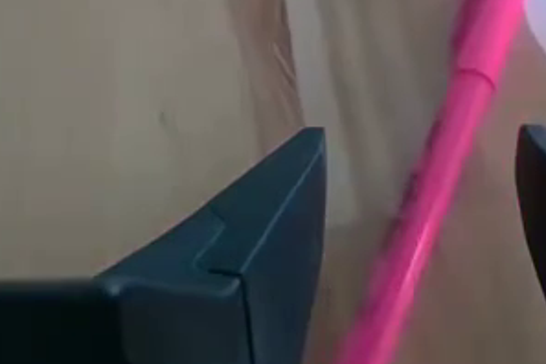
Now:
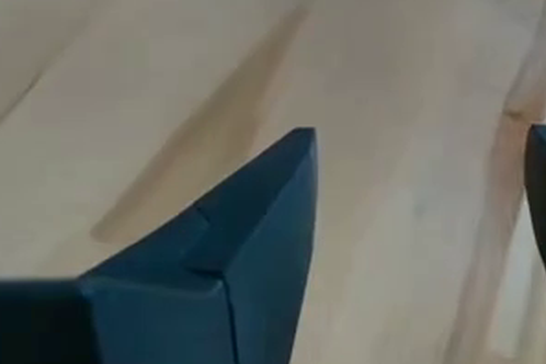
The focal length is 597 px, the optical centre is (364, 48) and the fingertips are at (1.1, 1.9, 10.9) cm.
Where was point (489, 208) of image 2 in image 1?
[253, 59]
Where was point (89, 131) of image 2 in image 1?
out of view
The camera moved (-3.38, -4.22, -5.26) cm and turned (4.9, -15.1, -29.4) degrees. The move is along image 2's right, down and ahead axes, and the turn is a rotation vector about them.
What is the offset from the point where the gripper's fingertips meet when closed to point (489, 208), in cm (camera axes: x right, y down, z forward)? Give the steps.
Match in image 1: (253, 59)
Lens distortion: small
Without the rotation = (253, 59) rotated by (-4.9, 15.1, 29.4) degrees = (401, 92)
Shift in y = 92 − 208 = -116 px
Pixels from centre = 92 − 48 = 44 px
Depth = (focal length × move down − pixels from centre × move ahead) / shift = (597 × (-4.22) − 44 × (-5.26)) / (-116) = (-2519.34 − (-231.44)) / (-116) = -2287.9 / (-116) = 19.7 cm
Right of the camera = (x − centre x) × depth / focal length = (489 − 364) × 19.7 / 597 = 4.1 cm
Down from the camera = (y − centre y) × depth / focal length = (208 − 48) × 19.7 / 597 = 5.3 cm
From the fingertips = (right, down, depth) − fingertips = (4.1, 5.3, 19.7) − (1.1, 1.9, 10.9) = (3.0, 3.4, 8.8) cm
Would the fingertips close on that exact spot? no
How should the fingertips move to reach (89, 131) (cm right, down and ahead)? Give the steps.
Match in image 1: out of view, so can't triangulate
Depth ≈ 20.5 cm
Right of the camera = (x − centre x) × depth / focal length = (89 − 364) × 20.5 / 597 = -9.4 cm
Down from the camera = (y − centre y) × depth / focal length = (131 − 48) × 20.5 / 597 = 2.9 cm
From the fingertips = (right, down, depth) − fingertips = (-9.4, 2.9, 20.5) − (1.1, 1.9, 10.9) = (-10.5, 1.0, 9.6) cm
Would the fingertips close on that exact spot? no
